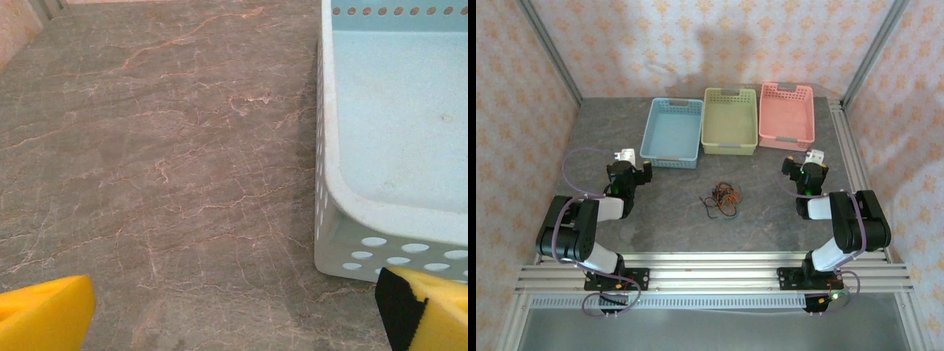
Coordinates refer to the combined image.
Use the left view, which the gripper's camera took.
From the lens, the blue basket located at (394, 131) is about 0.212 m away.
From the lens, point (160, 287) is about 0.160 m away.
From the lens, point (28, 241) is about 0.184 m away.
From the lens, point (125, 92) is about 0.272 m away.
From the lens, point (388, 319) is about 0.088 m away.
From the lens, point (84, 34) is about 0.353 m away.
